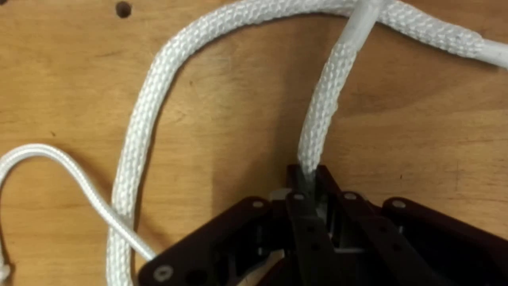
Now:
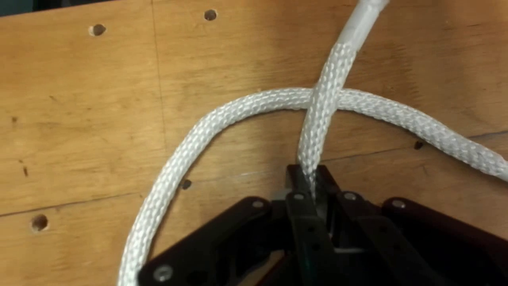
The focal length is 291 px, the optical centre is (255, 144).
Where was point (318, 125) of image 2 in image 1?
moved
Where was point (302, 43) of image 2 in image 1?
out of view
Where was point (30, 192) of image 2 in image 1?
out of view
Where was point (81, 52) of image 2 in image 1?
out of view
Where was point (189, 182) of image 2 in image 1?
[7, 0]
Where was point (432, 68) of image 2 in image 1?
out of view
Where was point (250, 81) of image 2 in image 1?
out of view
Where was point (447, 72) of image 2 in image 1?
out of view
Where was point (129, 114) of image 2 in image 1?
out of view
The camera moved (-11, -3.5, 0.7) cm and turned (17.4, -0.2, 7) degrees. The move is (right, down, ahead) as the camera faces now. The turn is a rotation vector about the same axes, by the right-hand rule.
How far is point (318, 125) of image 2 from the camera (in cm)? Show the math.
Same point in image 1: it moved, so can't triangulate
Depth by eye ≈ 17.1 cm
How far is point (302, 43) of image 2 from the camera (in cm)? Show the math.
Same point in image 1: out of view, so can't triangulate
Depth by eye ≈ 20.2 cm
